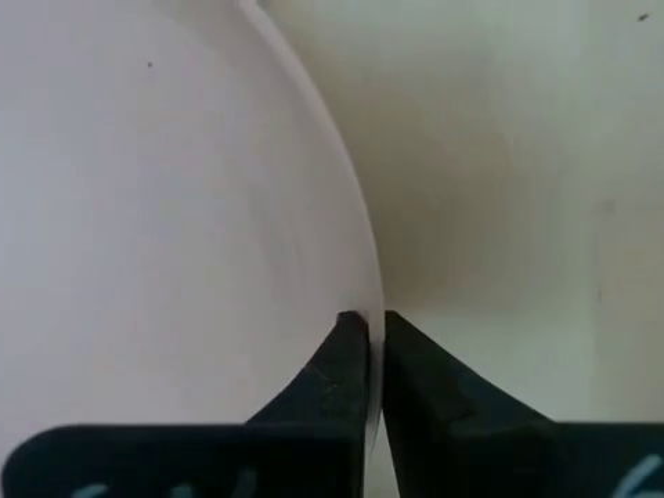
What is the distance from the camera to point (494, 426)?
5.7cm

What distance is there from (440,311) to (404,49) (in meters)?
0.065

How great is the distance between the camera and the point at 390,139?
0.107 meters

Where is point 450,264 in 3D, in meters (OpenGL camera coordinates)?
(0.030, -0.004, -0.113)

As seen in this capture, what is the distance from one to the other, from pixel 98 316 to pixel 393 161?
0.100 meters

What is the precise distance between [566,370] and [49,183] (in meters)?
0.151

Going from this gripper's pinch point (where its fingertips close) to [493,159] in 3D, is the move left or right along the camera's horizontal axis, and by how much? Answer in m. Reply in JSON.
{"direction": "right", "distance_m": 0.027}

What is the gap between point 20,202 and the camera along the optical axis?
13.1 cm

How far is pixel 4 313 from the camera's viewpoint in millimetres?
144

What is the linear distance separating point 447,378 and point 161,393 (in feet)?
0.332

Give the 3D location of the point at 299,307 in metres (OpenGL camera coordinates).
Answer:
(-0.009, -0.016, -0.119)

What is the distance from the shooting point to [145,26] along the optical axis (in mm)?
109

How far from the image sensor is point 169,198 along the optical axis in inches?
4.79

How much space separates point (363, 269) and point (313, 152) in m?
0.030

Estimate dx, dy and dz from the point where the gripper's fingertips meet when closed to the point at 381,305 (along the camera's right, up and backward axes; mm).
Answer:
(2, 6, -1)

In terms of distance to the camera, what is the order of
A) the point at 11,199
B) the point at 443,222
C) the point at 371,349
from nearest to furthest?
the point at 371,349, the point at 443,222, the point at 11,199

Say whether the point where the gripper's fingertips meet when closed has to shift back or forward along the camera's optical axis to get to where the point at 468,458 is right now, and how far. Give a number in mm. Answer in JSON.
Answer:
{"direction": "back", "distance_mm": 57}

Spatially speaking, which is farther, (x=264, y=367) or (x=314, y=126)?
(x=264, y=367)

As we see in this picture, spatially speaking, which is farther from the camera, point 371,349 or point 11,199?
point 11,199

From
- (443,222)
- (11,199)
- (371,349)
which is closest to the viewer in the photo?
(371,349)

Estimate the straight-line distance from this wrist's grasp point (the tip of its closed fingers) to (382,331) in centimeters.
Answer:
1.6

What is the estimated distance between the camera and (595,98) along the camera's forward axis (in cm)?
9.6

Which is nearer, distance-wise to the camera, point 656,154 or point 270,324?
point 656,154

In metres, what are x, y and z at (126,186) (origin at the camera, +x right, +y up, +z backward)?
(-0.056, 0.017, -0.123)

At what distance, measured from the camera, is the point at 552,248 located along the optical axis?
107 millimetres

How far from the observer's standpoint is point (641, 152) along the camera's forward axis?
97mm

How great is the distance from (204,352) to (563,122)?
0.111 metres
